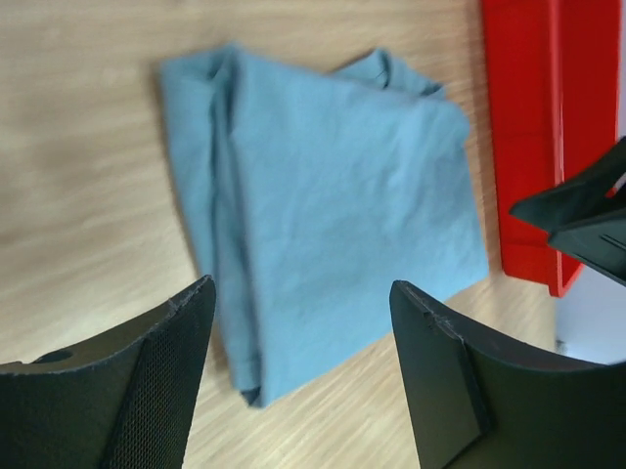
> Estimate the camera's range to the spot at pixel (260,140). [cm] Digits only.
22.9
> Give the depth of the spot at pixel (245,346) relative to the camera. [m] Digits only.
0.238
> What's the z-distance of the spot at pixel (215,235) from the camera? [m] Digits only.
0.234
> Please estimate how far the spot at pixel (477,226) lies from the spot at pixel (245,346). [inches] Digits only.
9.8
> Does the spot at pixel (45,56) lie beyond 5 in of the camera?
yes
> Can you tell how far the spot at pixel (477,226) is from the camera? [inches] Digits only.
14.4
